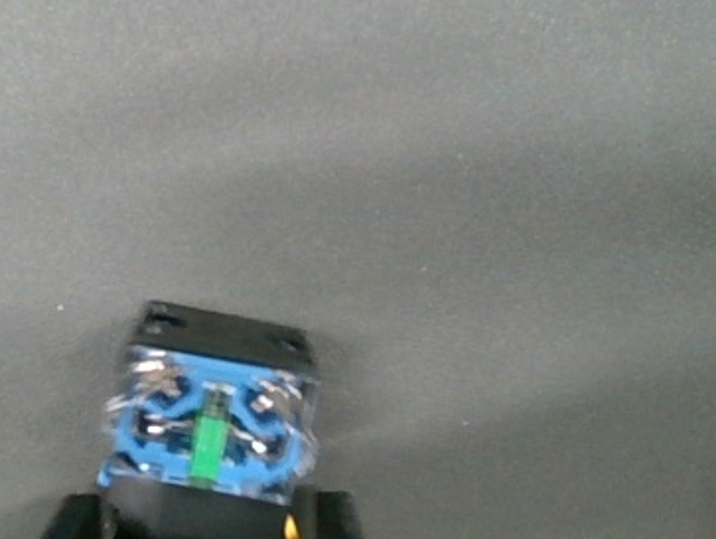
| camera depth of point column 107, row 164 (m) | 0.144 |
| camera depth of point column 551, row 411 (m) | 0.170 |
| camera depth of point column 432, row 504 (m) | 0.171 |
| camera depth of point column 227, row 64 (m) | 0.143 |
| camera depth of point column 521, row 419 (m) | 0.169 |
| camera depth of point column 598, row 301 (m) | 0.165 |
